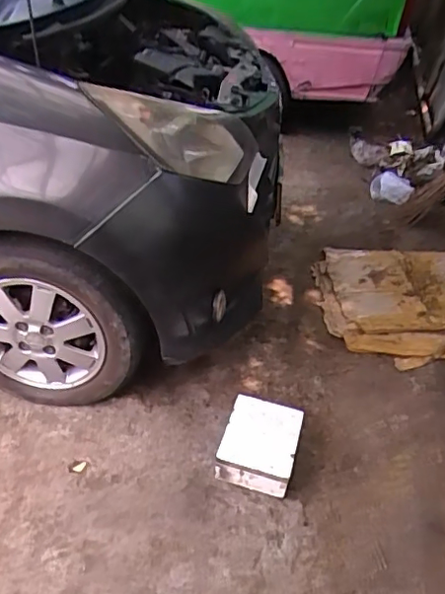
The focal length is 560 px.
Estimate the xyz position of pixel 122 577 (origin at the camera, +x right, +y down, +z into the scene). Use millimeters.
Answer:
(-224, 632, 1240)

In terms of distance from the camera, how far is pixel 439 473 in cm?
154.1

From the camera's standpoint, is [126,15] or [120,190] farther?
[126,15]

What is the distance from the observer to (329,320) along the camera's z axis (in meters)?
2.00

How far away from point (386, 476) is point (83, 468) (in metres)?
0.81

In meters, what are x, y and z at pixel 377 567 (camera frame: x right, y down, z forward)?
(0.372, 0.650, 1.335)

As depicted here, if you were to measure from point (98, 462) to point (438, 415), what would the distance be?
3.337ft

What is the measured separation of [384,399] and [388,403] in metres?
0.02

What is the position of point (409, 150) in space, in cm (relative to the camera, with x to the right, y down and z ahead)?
(89.6, -70.0, 272.6)

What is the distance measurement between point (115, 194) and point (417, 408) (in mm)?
1097

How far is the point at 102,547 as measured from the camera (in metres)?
1.30

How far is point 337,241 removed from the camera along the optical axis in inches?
98.96

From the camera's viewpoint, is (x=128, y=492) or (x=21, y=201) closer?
(x=128, y=492)

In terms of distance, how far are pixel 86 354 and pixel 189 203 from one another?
1.659 feet

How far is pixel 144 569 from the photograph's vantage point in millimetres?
1260

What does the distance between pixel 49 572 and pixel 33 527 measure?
0.413 ft

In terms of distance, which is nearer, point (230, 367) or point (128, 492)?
point (128, 492)

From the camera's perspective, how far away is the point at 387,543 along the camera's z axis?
54.54 inches

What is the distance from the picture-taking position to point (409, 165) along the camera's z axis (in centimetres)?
267.9

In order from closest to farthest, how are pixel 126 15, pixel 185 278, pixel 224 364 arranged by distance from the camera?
pixel 185 278
pixel 224 364
pixel 126 15

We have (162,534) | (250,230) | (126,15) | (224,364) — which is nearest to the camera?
(162,534)

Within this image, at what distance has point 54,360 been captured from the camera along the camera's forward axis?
1568mm

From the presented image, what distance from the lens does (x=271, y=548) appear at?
133.1 cm
